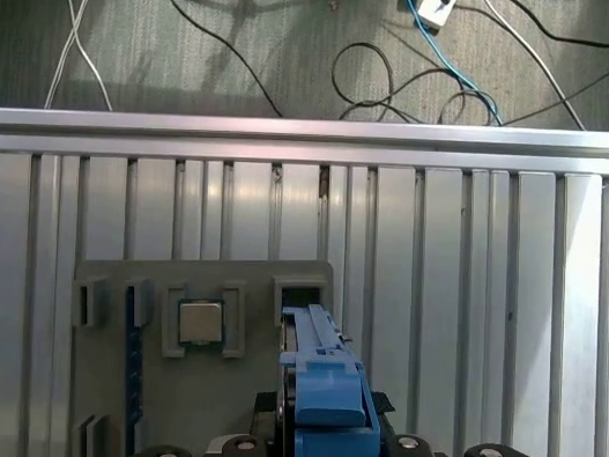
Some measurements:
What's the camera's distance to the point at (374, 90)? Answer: approx. 125.3 cm
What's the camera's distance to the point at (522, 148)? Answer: approx. 39.5 cm
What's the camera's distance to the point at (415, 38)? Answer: approx. 126.0 cm
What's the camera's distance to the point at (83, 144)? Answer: approx. 37.4 cm
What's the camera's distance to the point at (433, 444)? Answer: approx. 38.0 cm
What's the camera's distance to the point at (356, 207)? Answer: approx. 38.5 cm
